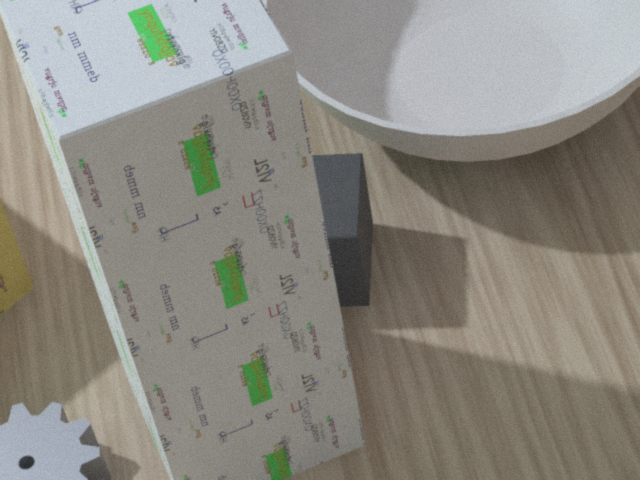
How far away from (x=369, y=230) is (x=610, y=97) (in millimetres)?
106

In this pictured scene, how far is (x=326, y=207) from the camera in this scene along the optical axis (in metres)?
0.664

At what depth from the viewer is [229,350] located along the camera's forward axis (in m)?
0.576

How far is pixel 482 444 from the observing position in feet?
2.096

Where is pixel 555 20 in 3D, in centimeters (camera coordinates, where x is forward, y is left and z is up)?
(76.6, -10.1, 9.4)

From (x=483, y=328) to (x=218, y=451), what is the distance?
12.0cm

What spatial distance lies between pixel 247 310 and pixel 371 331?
0.121 meters

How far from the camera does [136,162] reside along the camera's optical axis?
501 mm

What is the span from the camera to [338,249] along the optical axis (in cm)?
66.0

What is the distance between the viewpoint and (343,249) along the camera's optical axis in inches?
25.96

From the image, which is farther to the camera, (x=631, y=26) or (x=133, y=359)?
(x=631, y=26)

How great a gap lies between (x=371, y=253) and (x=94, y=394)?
0.120 metres

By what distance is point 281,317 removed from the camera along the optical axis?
0.574 meters

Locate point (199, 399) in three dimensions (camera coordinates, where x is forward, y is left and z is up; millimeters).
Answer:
(587, 40, -52)

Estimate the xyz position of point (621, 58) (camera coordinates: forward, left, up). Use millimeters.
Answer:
(731, -123, 74)

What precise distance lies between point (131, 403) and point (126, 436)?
0.015 m

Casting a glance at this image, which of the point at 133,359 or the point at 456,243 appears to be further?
the point at 456,243

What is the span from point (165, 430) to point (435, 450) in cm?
10.5

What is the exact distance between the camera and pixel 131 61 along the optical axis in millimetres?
500

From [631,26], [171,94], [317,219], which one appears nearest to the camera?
[171,94]

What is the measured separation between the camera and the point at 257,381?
0.593 meters

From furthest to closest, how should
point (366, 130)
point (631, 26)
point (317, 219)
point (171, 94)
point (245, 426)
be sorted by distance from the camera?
point (631, 26) → point (366, 130) → point (245, 426) → point (317, 219) → point (171, 94)
